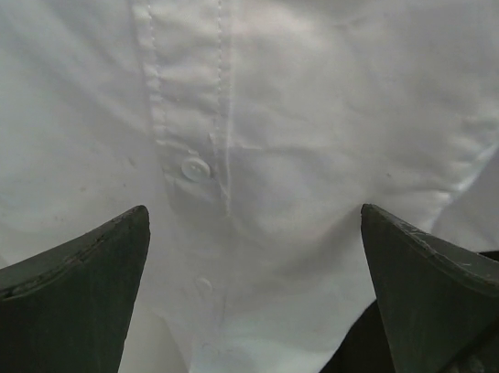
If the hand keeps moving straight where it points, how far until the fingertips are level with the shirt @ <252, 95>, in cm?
3.0 cm.

